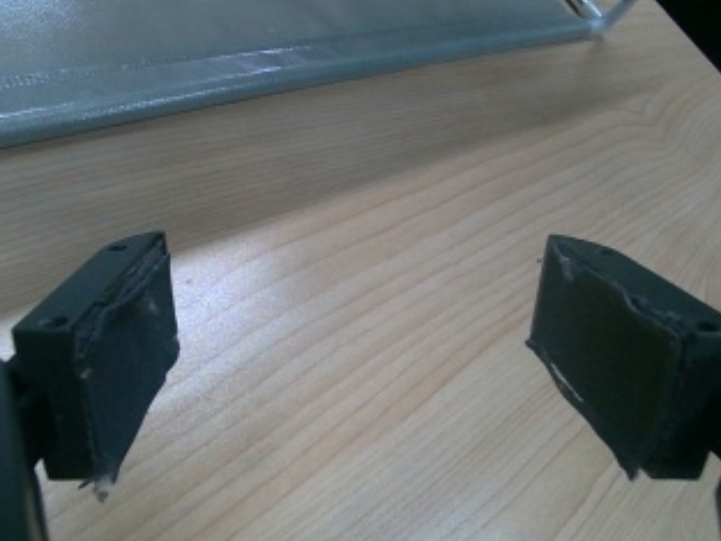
Operator: How far would I have to move to get from the spot at (x=155, y=42) to the spot at (x=586, y=523) in a straight line? Measure in millimetres. No need to be exact. Leave out the unit.
Robot: 254
Operator: Need depth of the spot at (x=155, y=42) from the camera. Measure in millimetres. No need to be exact. Leave out the unit.
Robot: 199
Operator: What distance is the spot at (x=586, y=523) from the camera at? Measure in millimetres. No need to be exact. Leave out the unit.
Robot: 194
Operator: The spot at (x=217, y=470) or the spot at (x=93, y=35), farther from camera?
Robot: spot at (x=93, y=35)
Operator: If you stretched a string from the spot at (x=606, y=318) straight to the spot at (x=480, y=275), how long would it be? Measure in millimetres. No need to be exact. Leave out the unit.
Robot: 139
Operator: Tell which is farther away: the spot at (x=606, y=318) or the spot at (x=355, y=90).
Robot: spot at (x=355, y=90)
Operator: Give me the depth of the spot at (x=480, y=275). Measure in millimetres. No need to be exact. Leave out the unit.
Robot: 227
